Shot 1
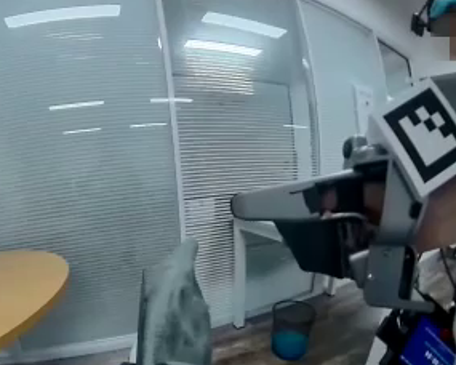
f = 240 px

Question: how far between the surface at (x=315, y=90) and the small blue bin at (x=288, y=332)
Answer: 164 centimetres

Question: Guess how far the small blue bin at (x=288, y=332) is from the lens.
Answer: 117 centimetres

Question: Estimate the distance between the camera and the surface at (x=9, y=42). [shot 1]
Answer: 88 centimetres

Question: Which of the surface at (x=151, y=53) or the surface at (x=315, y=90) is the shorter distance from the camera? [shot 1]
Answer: the surface at (x=151, y=53)

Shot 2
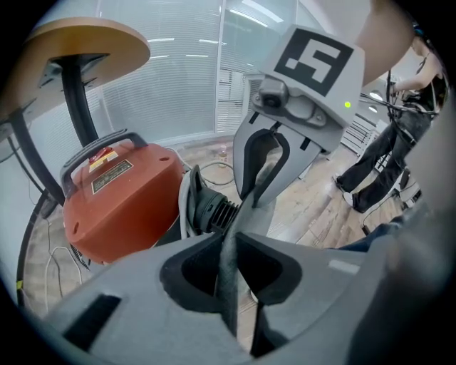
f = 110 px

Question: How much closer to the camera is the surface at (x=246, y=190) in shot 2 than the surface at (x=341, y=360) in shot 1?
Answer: 100 centimetres

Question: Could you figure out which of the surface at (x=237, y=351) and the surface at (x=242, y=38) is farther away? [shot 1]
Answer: the surface at (x=242, y=38)

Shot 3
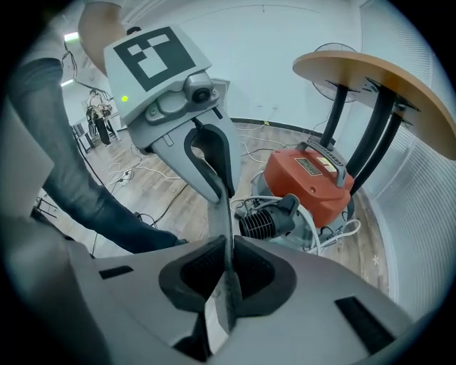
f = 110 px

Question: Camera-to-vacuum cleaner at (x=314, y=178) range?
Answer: 18 centimetres

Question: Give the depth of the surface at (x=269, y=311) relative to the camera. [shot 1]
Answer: 166 centimetres

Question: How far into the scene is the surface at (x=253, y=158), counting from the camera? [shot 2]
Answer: 14 centimetres

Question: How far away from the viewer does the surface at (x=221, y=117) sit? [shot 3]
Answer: 12 centimetres

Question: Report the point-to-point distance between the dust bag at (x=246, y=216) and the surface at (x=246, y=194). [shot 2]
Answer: 3 centimetres

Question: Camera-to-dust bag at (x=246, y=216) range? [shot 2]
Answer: 13 centimetres

